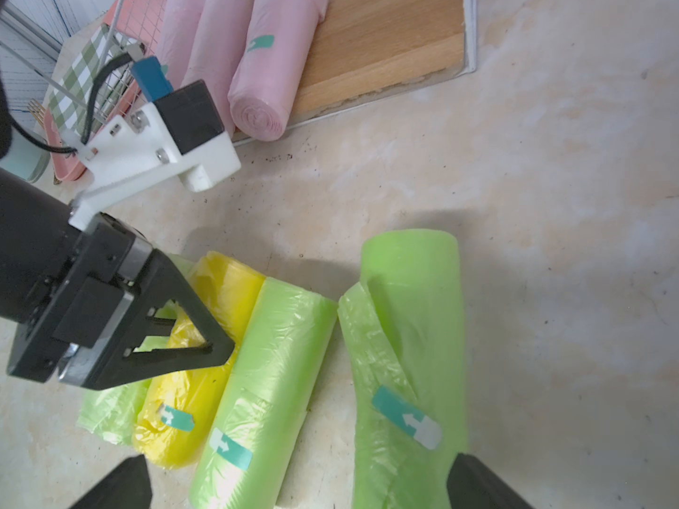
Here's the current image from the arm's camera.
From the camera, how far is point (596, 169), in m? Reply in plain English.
Relative to the camera, point (596, 169) sits at a depth of 0.177 metres.
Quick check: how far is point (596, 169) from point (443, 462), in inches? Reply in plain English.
The vector from point (596, 169) to point (443, 462) has a length of 6.0 inches.
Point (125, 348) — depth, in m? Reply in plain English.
Looking through the camera, point (125, 348) is about 0.127 metres away.
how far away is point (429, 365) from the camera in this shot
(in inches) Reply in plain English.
From the viewpoint of this photo, point (429, 365) is 5.2 inches away.
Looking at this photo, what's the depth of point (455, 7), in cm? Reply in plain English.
Point (455, 7) appears at a camera distance of 22.6 centimetres.
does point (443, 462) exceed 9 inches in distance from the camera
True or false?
false
